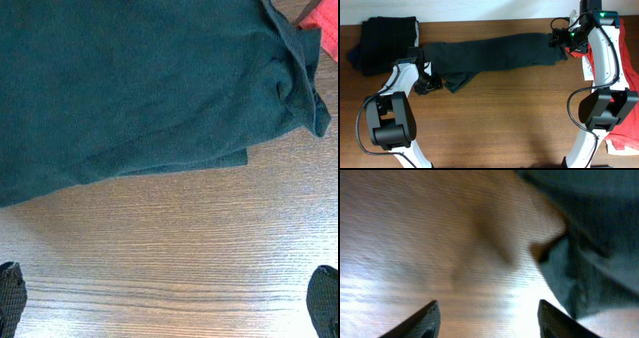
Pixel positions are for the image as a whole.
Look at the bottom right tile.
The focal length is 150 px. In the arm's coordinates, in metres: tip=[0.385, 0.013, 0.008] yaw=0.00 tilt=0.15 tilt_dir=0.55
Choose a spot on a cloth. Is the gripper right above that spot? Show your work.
Cloth: pixel (593, 250)
Spot straight below the gripper: (485, 289)
Error right in the image ≈ 0.081 m
Error up in the image ≈ 0.029 m
Image right, in the arm's axes = (cos(yaw), sin(yaw)) = (cos(0.00), sin(0.00)) = (1.000, 0.000)
Image up, in the arm's axes = (-sin(yaw), cos(yaw)) = (0.000, 1.000)
Move = error right × image right + error up × image up = 0.081 × (1.000, 0.000) + 0.029 × (0.000, 1.000) = (0.081, 0.029) m
New position = tip + move = (0.385, 0.013) + (0.081, 0.029) = (0.466, 0.042) m
Length of the move = √(0.081² + 0.029²) = 0.086 m
Lined up (within 0.02 m)? 0.086 ≥ 0.02, so no
